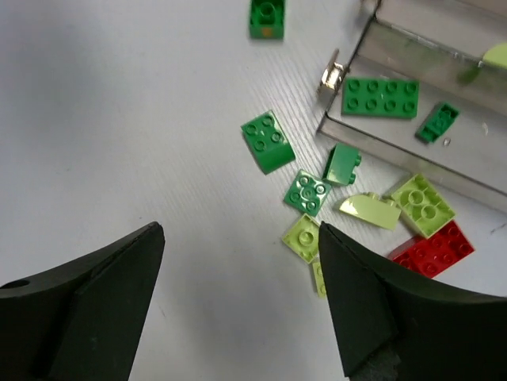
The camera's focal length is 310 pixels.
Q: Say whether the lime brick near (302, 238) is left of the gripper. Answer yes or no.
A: No
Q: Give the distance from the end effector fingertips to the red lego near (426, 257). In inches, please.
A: That's about 7.5 inches.
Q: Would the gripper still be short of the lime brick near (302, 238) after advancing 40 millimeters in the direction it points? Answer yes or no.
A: Yes
